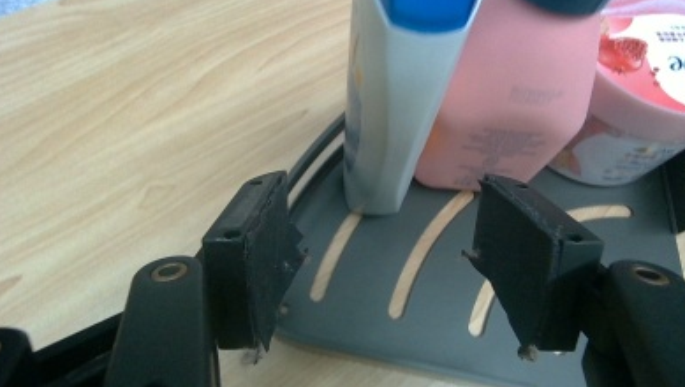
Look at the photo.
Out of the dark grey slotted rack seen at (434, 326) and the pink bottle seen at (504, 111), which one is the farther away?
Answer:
It would be the dark grey slotted rack.
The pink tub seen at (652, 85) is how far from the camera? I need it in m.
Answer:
Looks like 0.171 meters.
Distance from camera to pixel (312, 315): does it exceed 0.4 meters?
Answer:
no
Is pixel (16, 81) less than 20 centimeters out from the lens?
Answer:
no
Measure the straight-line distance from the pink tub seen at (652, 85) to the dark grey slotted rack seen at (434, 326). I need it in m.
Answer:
roughly 0.152 meters
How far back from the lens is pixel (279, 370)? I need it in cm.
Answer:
Pixel (279, 370) sits about 17.9 centimeters away.
